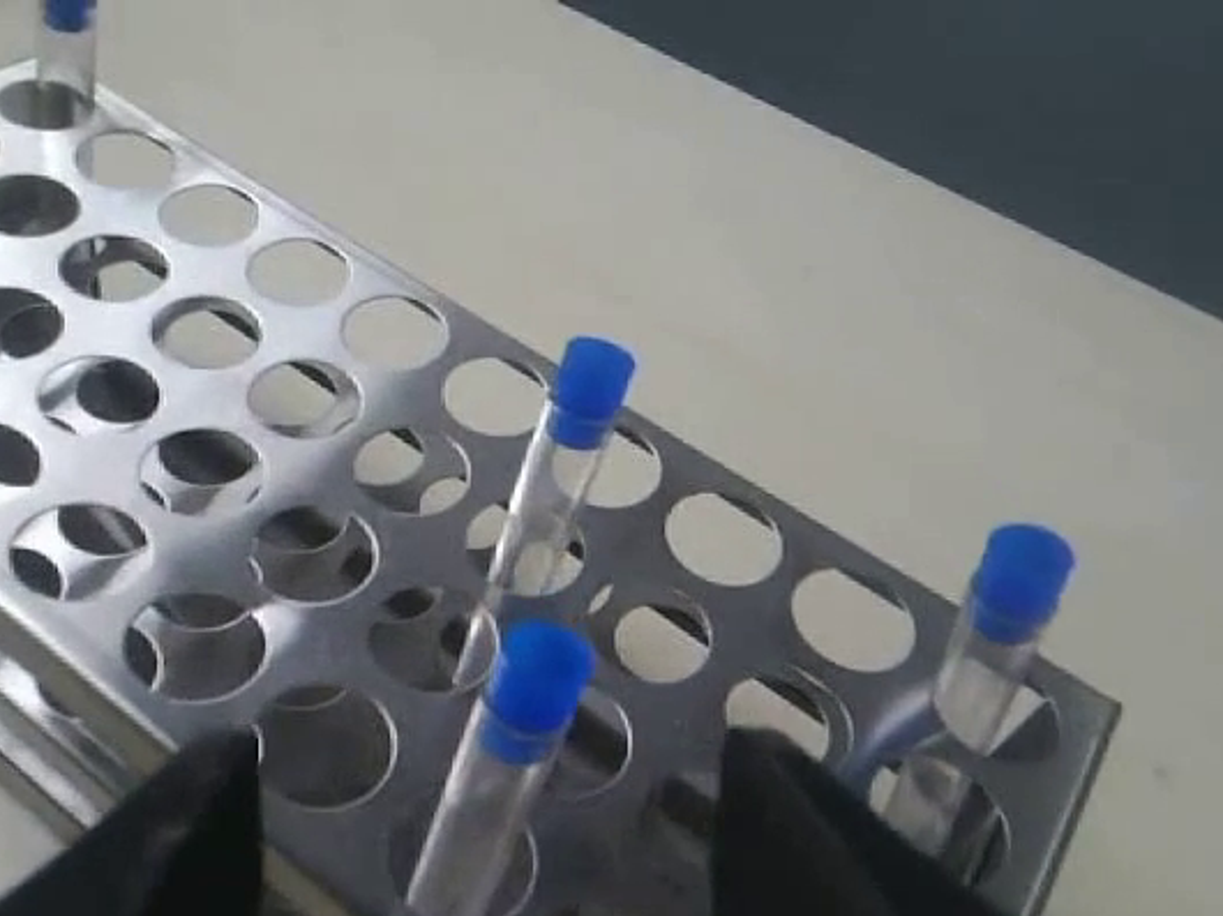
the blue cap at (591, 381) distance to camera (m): 0.18
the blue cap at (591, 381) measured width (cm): 1
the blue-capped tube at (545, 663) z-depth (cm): 14
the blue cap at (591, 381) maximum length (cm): 2
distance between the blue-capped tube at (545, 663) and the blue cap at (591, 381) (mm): 56
